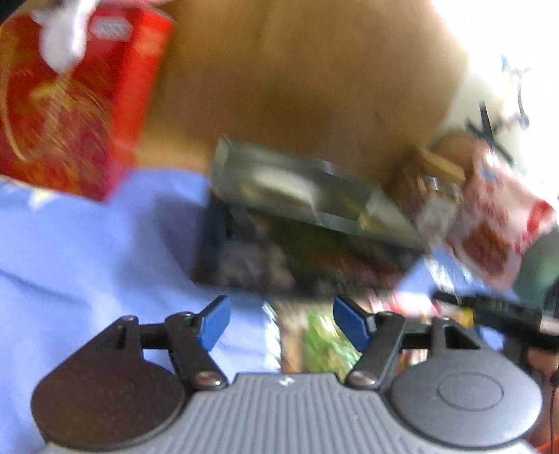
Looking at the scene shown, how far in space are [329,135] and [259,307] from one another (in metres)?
0.267

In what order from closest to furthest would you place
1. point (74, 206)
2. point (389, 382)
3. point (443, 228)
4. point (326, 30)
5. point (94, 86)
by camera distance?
point (389, 382) < point (94, 86) < point (74, 206) < point (326, 30) < point (443, 228)

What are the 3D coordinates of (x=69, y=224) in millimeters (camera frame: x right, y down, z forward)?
(-196, -14, 173)

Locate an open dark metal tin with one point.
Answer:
(293, 210)

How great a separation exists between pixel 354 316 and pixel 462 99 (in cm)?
45.7

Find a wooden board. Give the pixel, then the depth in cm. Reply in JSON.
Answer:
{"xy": [297, 80], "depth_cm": 29.1}

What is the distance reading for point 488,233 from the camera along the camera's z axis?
386 millimetres

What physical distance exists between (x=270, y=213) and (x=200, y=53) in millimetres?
246

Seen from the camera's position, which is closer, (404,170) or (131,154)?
(131,154)

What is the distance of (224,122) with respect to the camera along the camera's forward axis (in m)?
0.315

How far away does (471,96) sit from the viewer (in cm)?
32.9

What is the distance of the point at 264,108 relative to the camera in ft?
1.023

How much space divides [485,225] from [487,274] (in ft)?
0.335

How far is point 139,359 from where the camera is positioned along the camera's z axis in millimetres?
63

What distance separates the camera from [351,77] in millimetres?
291

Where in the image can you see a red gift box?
[66,105]

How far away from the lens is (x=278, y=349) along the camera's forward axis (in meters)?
0.180

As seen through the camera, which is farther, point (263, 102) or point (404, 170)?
point (404, 170)

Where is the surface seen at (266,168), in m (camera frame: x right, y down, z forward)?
(-0.021, -0.074, 0.262)

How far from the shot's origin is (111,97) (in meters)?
0.162

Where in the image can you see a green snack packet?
(325, 342)
